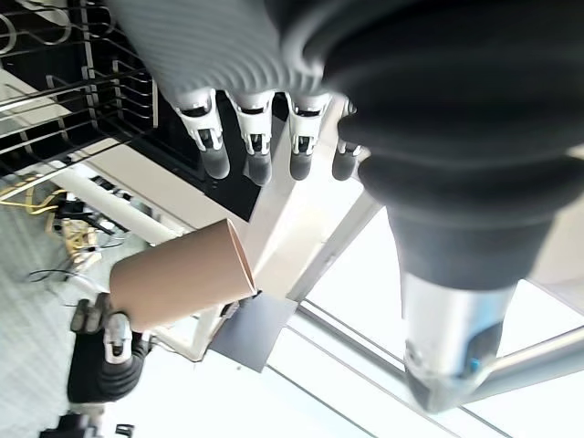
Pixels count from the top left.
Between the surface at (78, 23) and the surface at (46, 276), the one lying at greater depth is the surface at (46, 276).
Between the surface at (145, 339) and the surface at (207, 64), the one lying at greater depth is the surface at (145, 339).
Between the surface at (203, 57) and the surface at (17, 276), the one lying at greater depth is the surface at (17, 276).
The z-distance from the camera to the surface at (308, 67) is 2.4 inches.
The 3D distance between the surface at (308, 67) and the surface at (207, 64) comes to 1.1 inches.
